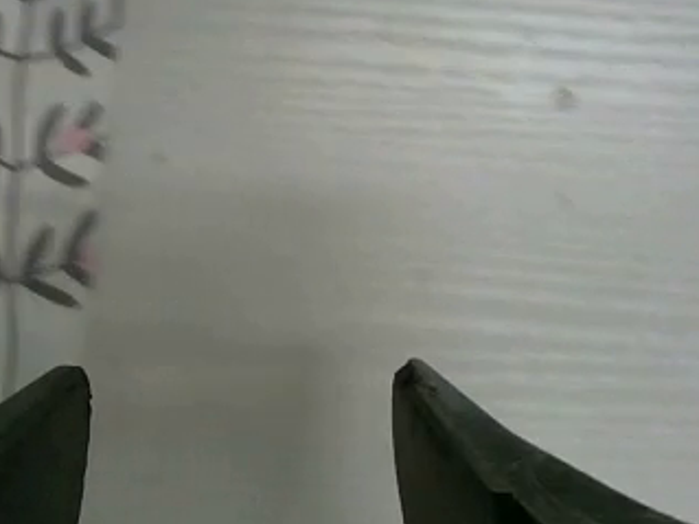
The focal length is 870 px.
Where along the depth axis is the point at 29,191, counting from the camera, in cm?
17.5 cm

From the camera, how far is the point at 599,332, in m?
0.186 m

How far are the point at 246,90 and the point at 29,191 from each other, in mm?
50 mm

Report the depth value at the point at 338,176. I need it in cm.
17.8 cm

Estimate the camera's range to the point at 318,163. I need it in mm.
178 mm

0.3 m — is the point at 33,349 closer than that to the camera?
yes

